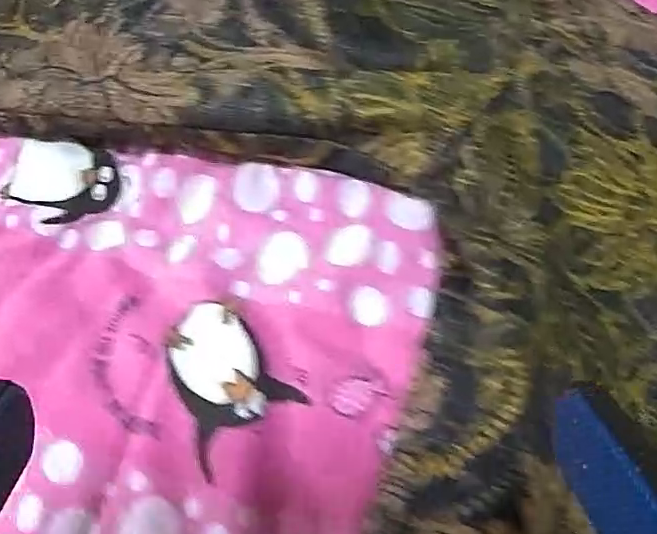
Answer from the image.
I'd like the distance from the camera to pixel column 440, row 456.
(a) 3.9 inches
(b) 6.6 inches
b
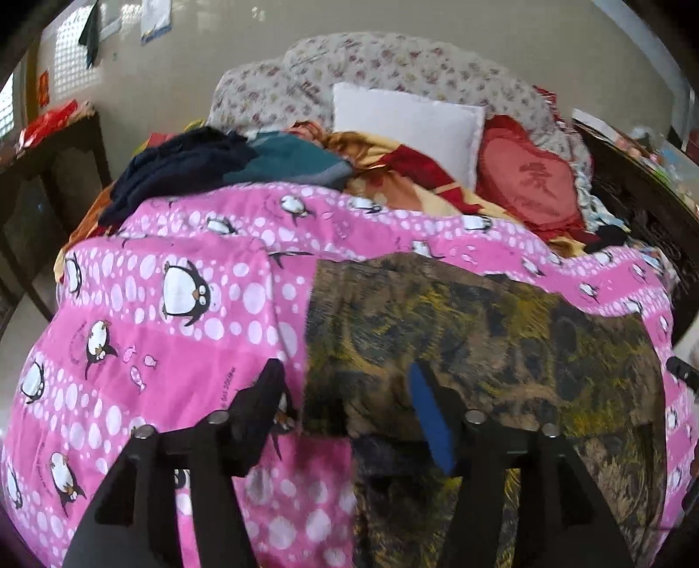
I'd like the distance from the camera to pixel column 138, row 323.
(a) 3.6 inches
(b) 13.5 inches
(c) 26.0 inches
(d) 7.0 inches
d
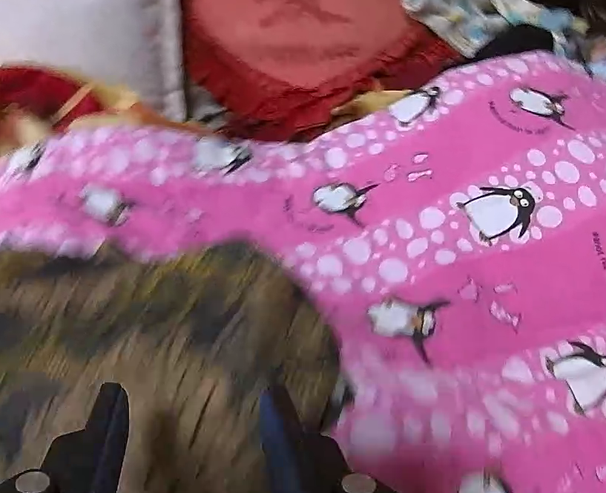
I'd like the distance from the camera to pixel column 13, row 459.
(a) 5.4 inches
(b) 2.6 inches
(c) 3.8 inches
a
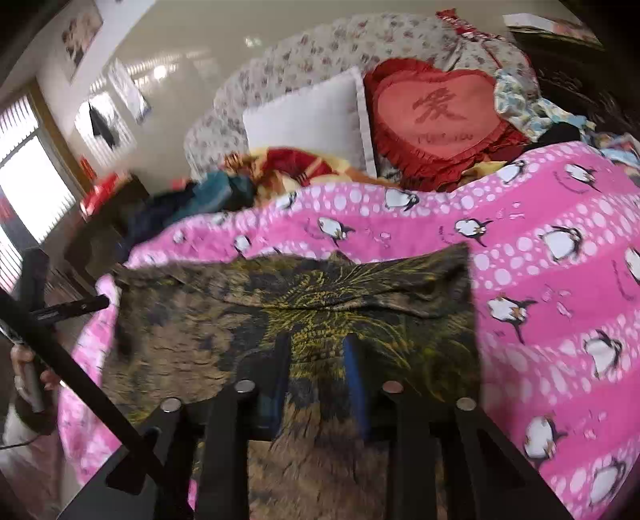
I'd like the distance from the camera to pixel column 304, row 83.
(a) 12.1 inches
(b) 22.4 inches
b
